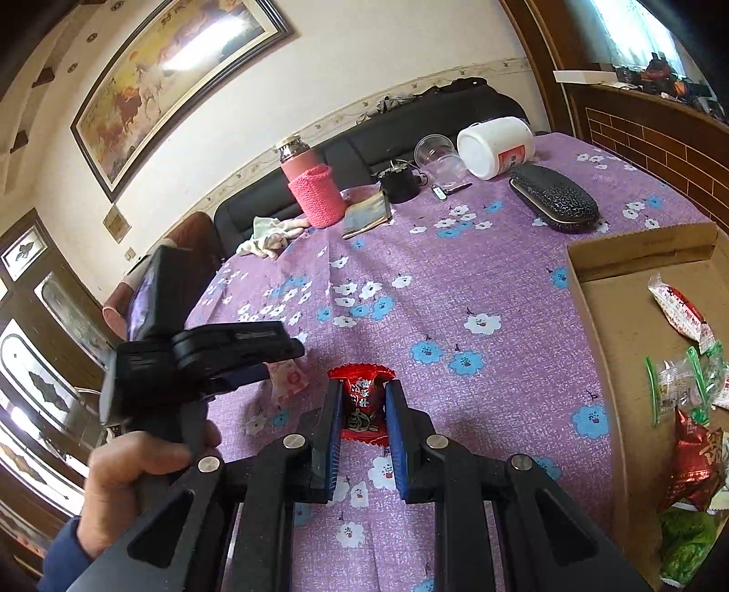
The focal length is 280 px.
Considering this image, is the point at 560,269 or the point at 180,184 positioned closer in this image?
the point at 560,269

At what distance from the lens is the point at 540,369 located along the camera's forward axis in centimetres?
15.3

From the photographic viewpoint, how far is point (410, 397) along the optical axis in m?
0.187

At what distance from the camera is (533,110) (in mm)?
1039

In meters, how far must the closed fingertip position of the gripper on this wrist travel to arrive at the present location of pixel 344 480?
0.083

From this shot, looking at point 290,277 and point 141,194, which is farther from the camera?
point 141,194

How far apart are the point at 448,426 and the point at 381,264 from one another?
0.211 meters

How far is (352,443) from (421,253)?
0.211 m

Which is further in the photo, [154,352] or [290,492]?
[154,352]

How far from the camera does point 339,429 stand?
0.094 m

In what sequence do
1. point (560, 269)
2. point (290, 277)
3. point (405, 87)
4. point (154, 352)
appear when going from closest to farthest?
point (154, 352) < point (560, 269) < point (290, 277) < point (405, 87)

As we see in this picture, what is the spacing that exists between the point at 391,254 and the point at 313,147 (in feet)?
4.475

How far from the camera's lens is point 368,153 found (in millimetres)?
1221

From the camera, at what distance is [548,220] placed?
0.743 feet

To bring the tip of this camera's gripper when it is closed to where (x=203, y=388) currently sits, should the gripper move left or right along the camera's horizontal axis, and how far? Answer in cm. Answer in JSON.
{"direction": "left", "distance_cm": 8.9}

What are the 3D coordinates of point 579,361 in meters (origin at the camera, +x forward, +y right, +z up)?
(0.141, 0.145, -0.031)

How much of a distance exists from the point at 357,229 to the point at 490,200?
20.5cm

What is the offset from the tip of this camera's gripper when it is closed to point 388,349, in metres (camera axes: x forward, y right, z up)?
(0.100, 0.022, 0.008)

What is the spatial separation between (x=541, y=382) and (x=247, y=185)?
1.855m

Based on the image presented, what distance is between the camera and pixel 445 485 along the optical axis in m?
0.060

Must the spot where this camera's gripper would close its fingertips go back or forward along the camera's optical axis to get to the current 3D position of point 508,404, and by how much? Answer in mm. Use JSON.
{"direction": "forward", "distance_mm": 20}

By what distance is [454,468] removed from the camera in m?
0.066

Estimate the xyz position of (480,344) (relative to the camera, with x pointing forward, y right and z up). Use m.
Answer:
(0.189, 0.088, -0.022)

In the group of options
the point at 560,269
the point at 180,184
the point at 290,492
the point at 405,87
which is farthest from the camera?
the point at 180,184

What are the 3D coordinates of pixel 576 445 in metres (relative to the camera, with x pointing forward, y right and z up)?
(0.110, 0.122, -0.074)

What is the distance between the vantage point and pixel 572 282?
6.15 inches

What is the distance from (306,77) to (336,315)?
1.590m
